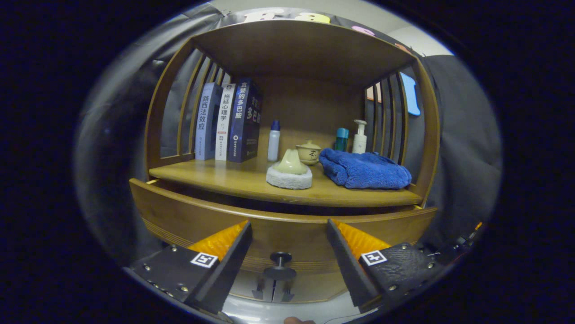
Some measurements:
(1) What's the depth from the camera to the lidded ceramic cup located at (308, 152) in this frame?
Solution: 16.2 in
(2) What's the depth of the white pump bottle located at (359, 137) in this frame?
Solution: 16.9 in
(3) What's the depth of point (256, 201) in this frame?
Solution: 7.5 in
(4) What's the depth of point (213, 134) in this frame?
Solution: 14.3 in
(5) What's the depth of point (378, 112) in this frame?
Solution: 15.3 in
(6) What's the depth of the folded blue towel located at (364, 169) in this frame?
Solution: 9.0 in
